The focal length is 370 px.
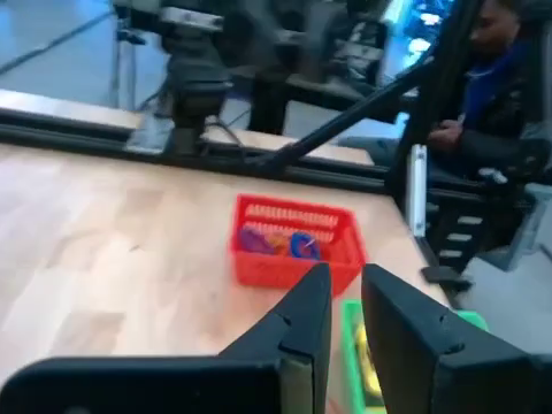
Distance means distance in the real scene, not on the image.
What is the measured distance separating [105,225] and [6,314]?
0.140 metres

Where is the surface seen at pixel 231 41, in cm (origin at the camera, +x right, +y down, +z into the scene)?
(-3.3, -12.6, 29.0)

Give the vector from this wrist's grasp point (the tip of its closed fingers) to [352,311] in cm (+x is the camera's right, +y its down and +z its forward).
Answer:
(5.3, 8.0, 24.3)

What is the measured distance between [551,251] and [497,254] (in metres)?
1.234

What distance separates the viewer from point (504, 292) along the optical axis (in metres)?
1.619

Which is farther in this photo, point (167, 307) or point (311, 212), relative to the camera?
point (311, 212)

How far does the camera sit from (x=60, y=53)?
3.078 metres

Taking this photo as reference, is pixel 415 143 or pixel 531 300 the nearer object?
pixel 415 143

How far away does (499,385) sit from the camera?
0.040 meters

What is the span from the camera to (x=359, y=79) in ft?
1.075

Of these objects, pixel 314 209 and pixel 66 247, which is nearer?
pixel 66 247

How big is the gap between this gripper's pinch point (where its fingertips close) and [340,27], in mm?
255

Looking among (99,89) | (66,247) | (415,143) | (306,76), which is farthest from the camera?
(99,89)

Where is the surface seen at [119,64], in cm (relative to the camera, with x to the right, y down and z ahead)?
(-42.0, -38.4, 105.2)

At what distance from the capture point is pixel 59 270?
0.397m

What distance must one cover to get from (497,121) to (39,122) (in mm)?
1053

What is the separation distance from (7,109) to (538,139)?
875 millimetres

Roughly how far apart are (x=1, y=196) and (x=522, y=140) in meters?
0.788

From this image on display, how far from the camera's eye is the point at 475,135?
998 millimetres

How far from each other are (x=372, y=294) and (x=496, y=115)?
1.105 meters

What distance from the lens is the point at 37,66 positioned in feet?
9.161

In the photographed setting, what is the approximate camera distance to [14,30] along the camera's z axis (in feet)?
11.146

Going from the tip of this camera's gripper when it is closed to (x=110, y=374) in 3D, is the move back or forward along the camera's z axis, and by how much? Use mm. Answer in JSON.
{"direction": "back", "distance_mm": 71}

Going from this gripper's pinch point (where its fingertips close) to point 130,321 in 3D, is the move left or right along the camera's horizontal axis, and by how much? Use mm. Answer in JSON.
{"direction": "left", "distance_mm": 156}

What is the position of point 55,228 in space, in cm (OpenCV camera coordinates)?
(-24.7, 2.4, 44.6)

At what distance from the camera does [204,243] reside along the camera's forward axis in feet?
1.535

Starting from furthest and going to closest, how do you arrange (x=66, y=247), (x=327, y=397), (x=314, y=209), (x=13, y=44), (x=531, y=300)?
(x=13, y=44), (x=531, y=300), (x=314, y=209), (x=66, y=247), (x=327, y=397)
